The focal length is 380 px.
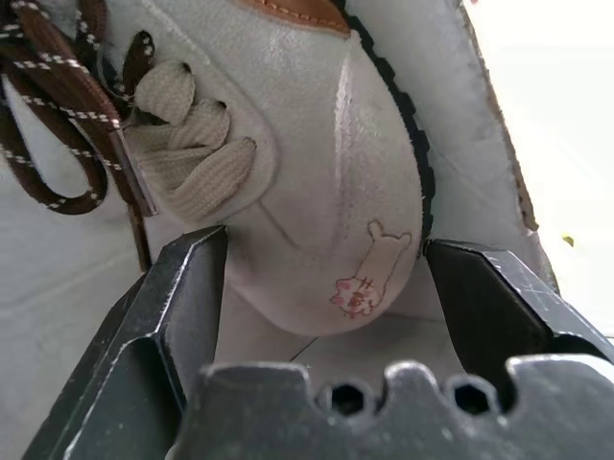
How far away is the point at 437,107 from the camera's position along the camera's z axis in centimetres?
8.6

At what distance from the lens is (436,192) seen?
0.098 m

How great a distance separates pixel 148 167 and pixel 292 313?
0.057 m

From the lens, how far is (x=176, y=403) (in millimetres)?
66

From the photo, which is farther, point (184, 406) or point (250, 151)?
point (250, 151)

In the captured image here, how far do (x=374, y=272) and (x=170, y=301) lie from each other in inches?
2.10

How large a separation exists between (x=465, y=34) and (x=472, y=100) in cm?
1.3

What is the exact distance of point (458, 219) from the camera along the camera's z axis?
9.8 cm

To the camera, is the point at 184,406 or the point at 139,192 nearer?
the point at 184,406

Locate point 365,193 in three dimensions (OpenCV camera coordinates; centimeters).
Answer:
(1.5, -0.9, 9.2)

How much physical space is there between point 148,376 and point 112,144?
0.062 metres

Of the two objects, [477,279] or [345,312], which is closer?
[477,279]

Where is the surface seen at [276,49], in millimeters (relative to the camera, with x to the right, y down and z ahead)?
(-6, -42, 87)

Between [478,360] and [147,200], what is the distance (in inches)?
3.59

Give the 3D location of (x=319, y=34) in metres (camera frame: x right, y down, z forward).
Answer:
(0.004, -0.044, 0.085)

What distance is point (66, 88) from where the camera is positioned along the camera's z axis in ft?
0.279

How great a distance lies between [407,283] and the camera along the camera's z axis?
4.32 inches

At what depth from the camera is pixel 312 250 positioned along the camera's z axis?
0.099 meters

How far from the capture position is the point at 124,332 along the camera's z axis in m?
0.059

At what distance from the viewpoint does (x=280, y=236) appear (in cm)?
10.0

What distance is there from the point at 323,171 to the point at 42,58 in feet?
0.215
